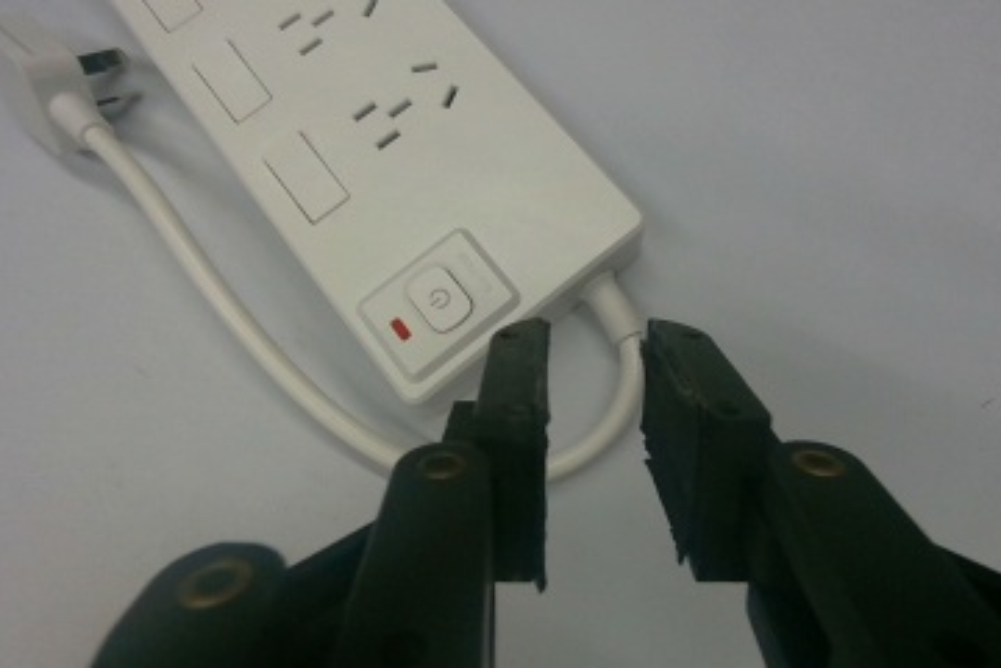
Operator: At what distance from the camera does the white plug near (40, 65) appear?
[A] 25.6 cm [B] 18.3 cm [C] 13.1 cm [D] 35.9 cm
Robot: B
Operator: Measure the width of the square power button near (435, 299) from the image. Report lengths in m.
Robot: 0.013 m.
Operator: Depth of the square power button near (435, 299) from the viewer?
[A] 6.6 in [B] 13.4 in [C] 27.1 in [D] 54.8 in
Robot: A
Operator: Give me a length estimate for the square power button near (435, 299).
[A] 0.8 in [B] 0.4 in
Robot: A
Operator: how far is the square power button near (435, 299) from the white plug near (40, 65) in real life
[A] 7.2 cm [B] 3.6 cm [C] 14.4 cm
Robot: C
